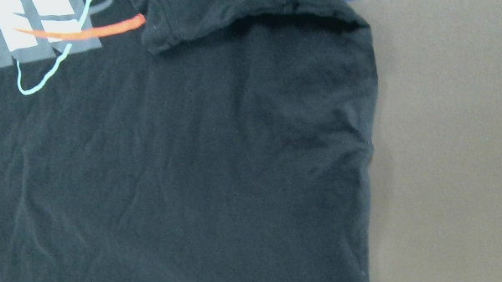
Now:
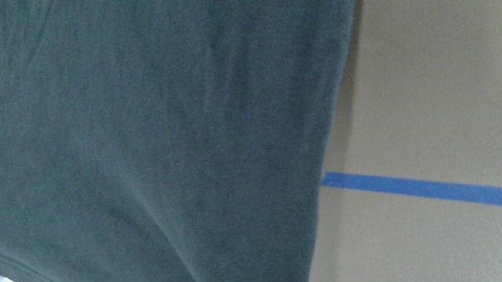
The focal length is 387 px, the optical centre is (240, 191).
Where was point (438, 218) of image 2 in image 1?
out of view
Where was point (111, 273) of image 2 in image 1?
out of view
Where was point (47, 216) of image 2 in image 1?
out of view
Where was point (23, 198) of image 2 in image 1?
out of view
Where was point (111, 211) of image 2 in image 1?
out of view
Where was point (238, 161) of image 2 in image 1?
out of view
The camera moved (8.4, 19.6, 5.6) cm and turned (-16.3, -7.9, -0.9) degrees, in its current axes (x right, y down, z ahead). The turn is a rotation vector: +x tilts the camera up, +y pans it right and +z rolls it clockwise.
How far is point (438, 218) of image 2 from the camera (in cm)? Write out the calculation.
Match in image 1: out of view, so can't triangulate
Depth: about 22.1 cm
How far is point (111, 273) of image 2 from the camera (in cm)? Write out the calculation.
Match in image 1: out of view, so can't triangulate
Depth: about 26.2 cm
